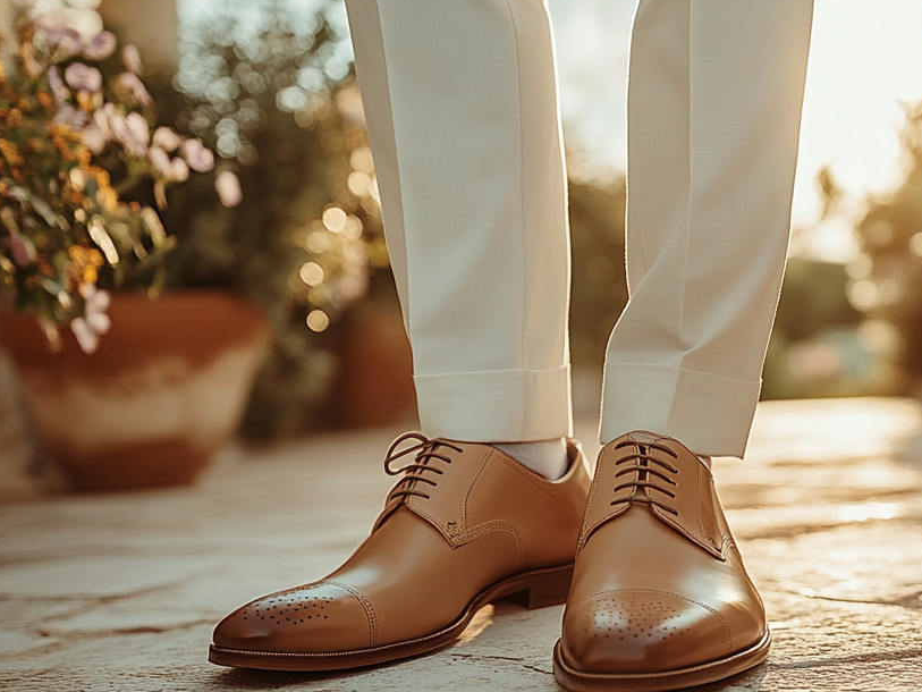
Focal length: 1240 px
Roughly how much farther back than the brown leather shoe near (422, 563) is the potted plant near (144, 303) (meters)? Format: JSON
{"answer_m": 0.82}

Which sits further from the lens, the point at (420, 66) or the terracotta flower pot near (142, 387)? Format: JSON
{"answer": "terracotta flower pot near (142, 387)"}

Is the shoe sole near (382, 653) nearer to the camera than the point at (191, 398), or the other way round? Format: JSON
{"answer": "shoe sole near (382, 653)"}

